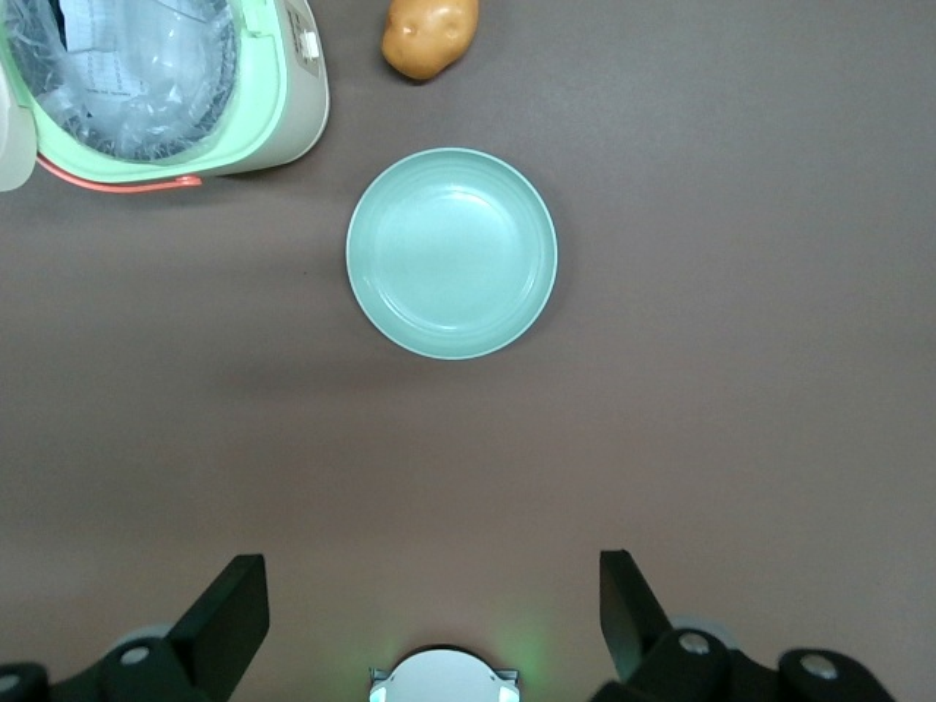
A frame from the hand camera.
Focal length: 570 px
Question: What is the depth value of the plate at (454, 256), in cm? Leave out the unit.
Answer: 54.3

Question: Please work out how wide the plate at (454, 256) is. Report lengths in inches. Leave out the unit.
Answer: 7.8

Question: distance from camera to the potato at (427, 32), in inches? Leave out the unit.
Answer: 17.5

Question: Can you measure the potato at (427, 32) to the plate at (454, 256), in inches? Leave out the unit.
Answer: 7.5

